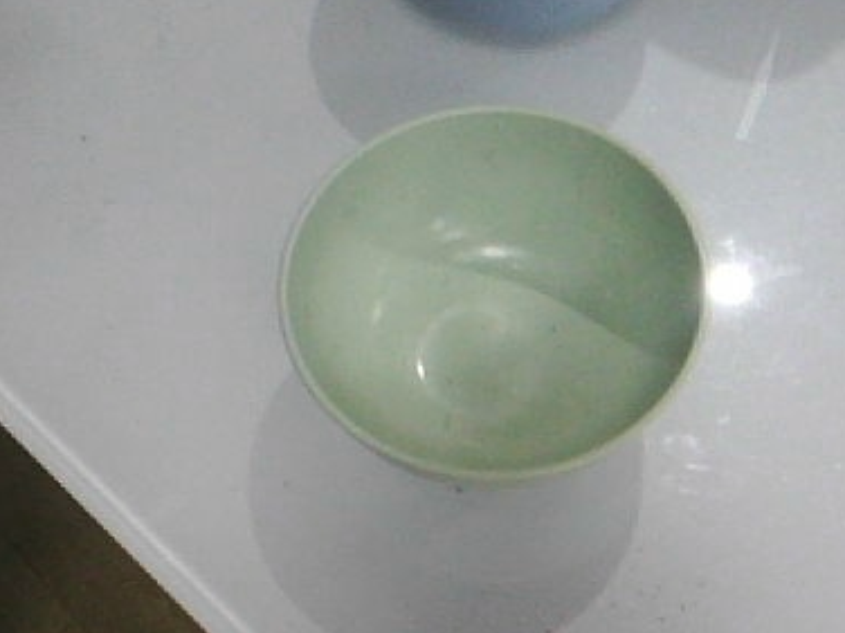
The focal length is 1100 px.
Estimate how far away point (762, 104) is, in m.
0.445
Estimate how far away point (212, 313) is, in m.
0.409
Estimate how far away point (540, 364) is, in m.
0.398
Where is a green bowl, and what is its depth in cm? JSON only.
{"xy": [491, 290], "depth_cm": 41.2}
